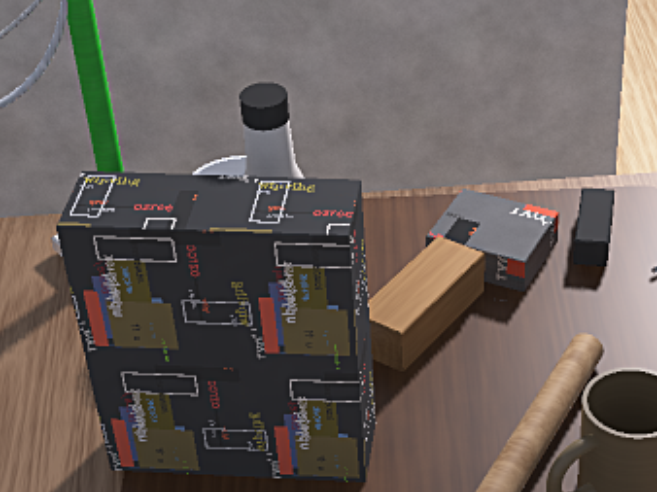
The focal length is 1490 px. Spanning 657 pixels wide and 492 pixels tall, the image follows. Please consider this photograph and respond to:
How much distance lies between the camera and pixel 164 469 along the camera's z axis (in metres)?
1.008

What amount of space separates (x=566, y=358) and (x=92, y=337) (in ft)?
1.079

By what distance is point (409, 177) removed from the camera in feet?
5.463

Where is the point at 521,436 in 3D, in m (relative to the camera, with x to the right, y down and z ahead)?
(0.128, 0.126, 0.979)

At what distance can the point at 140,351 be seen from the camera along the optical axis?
944 mm

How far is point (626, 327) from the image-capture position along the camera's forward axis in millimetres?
1098

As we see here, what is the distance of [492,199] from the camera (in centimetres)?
118.6

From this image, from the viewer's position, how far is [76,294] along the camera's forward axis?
923 millimetres

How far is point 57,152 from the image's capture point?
1.630 metres

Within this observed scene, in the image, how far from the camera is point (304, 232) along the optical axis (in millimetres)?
872

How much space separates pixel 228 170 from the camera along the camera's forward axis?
116.4 centimetres

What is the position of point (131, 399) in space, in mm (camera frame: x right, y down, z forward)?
(-127, 99, 972)

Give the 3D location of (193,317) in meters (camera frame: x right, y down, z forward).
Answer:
(-0.083, 0.044, 0.921)
